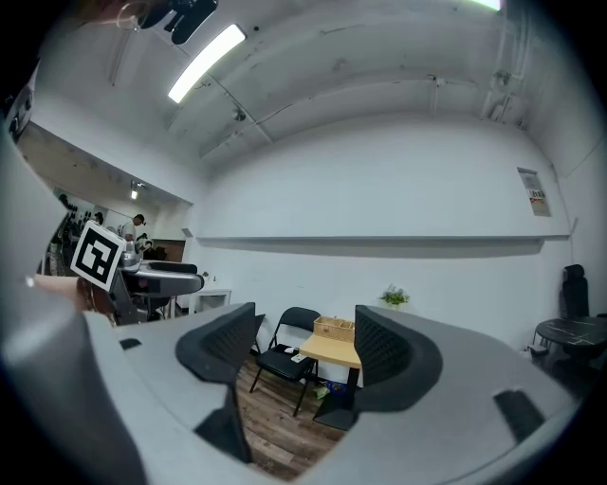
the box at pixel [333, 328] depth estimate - 0.82 metres
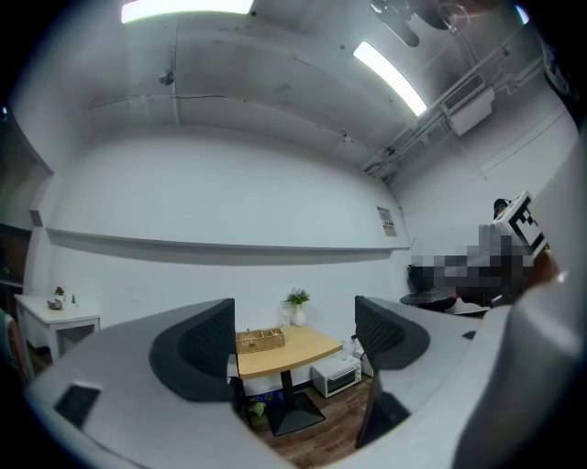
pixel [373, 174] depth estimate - 2.59 metres
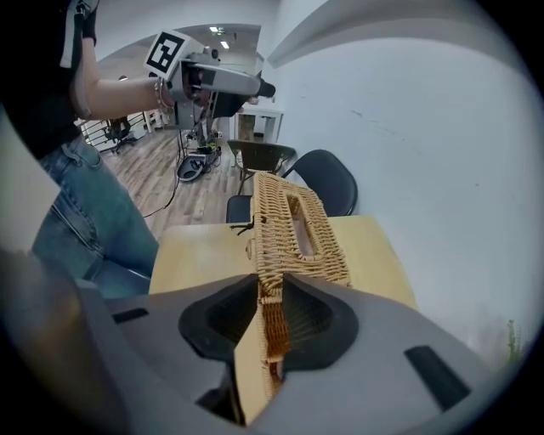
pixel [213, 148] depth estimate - 1.62 metres
